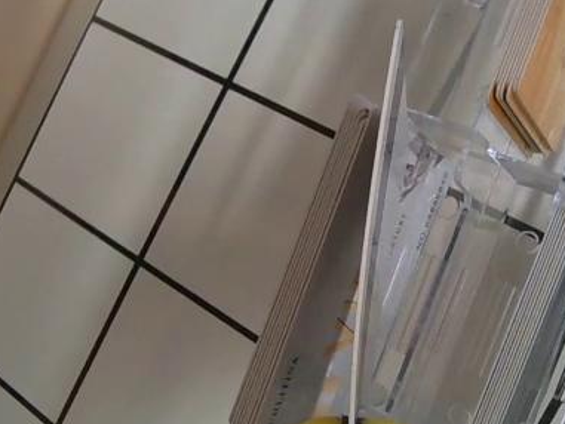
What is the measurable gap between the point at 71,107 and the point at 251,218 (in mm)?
131

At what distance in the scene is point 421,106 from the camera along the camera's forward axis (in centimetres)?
25.2

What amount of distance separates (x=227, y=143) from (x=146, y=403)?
0.13 m

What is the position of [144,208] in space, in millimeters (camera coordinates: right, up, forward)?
(-69, 2, 308)

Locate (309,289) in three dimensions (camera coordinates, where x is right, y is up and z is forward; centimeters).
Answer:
(0.6, -1.8, 13.6)

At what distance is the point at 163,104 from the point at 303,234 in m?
0.19

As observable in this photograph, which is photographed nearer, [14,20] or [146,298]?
[146,298]

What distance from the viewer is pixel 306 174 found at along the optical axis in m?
0.27

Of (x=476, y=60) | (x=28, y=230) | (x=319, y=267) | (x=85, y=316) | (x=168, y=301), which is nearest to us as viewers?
(x=319, y=267)

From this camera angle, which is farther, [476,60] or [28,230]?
[28,230]

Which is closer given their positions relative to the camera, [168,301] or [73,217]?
[168,301]

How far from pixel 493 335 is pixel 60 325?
224 mm

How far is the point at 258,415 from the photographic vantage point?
0.448 ft

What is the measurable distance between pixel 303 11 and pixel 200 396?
190 mm

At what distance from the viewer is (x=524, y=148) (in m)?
0.17

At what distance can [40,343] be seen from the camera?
12.75 inches

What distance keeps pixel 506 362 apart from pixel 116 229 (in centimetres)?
21.9

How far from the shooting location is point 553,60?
15.5 cm

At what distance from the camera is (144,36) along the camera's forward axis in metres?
0.32

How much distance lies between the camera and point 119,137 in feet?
1.05

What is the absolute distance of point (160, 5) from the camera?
0.32 metres

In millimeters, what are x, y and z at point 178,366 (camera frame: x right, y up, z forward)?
(-50, -75, 286)

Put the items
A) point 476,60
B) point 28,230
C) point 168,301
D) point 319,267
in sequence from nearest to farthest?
point 319,267 → point 476,60 → point 168,301 → point 28,230
